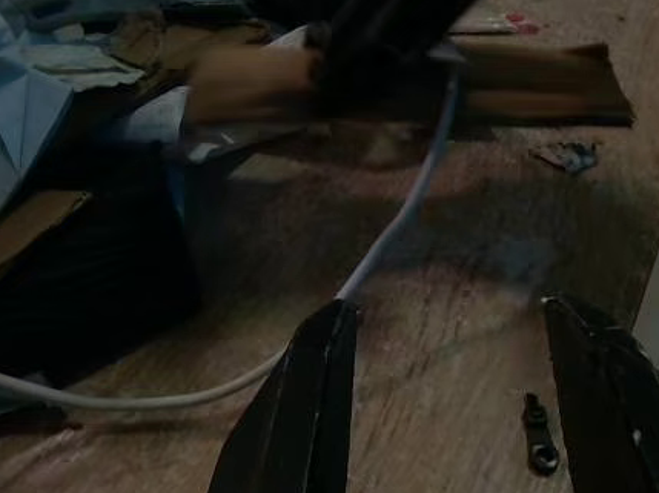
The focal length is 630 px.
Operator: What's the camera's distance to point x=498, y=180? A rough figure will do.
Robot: Around 9 in.
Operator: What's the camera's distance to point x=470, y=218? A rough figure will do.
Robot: Around 9 in.
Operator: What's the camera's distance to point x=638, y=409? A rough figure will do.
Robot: Around 3 in.
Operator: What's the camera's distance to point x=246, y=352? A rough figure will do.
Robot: Around 8 in.
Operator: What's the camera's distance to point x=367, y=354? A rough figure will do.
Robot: Around 8 in.
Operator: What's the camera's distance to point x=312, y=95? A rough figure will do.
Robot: Around 8 in.
